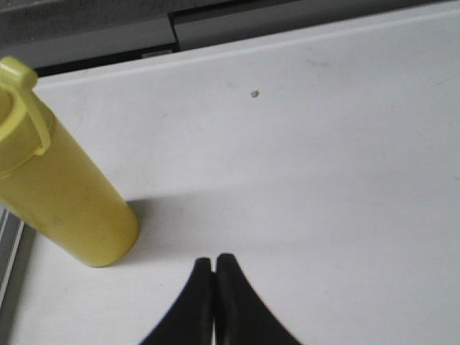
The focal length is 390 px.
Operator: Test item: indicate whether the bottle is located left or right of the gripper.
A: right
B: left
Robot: B
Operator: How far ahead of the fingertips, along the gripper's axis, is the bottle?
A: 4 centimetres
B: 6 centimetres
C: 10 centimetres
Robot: C
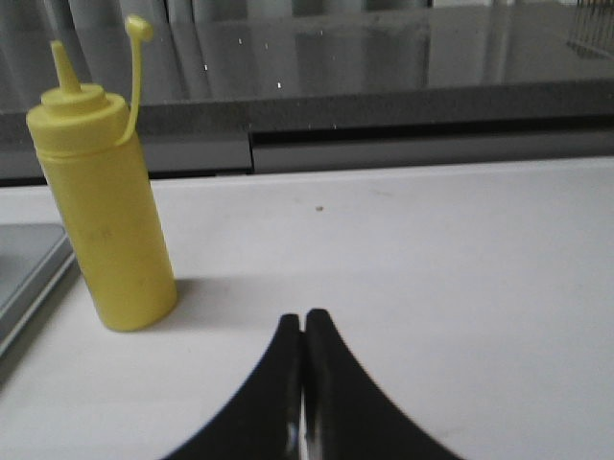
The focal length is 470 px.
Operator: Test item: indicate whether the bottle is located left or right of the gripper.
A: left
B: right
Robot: A
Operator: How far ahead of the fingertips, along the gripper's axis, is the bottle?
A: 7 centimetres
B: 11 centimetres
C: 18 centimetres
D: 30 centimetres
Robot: C
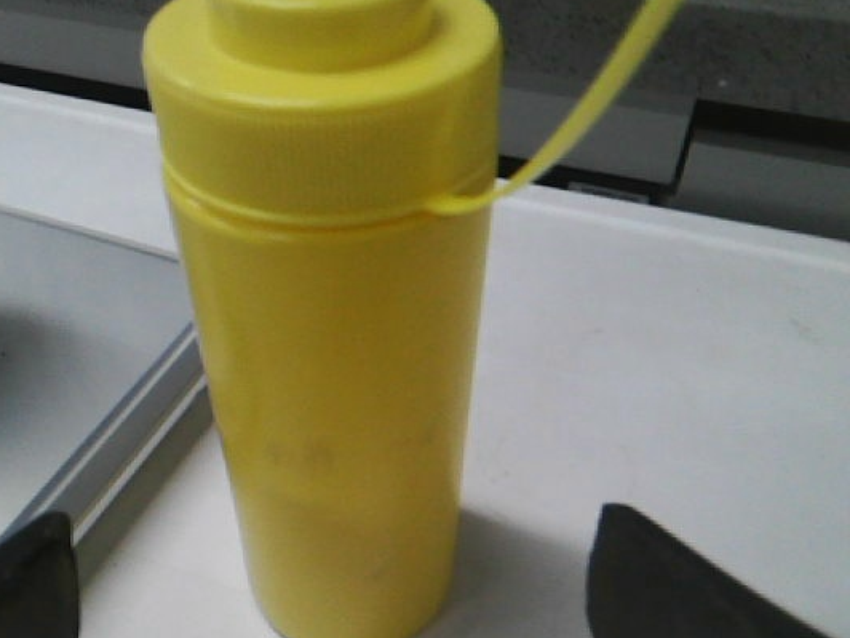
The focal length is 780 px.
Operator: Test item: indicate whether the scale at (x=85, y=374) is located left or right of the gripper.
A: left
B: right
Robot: A
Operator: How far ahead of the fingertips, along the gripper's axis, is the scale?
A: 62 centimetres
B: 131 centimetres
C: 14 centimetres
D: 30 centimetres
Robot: C
